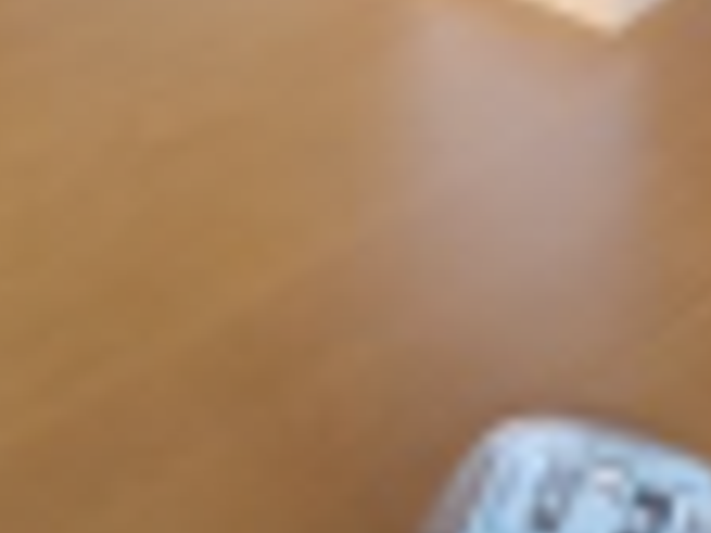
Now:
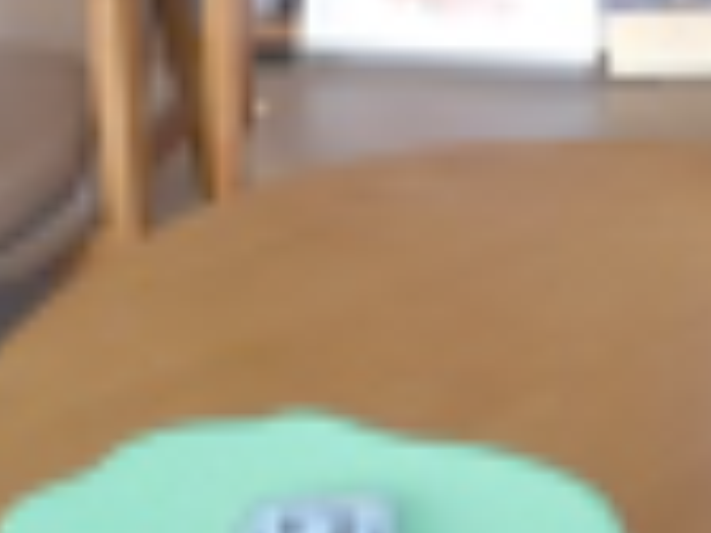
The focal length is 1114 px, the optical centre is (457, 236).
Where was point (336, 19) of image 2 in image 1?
out of view
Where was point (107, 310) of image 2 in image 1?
out of view
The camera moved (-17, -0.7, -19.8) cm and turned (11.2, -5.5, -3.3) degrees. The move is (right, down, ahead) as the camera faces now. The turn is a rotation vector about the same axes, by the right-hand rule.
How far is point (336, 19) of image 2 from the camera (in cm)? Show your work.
Match in image 1: out of view, so can't triangulate
Estimated depth: about 111.4 cm
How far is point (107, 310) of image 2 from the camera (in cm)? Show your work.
Match in image 1: out of view, so can't triangulate
Estimated depth: about 54.8 cm
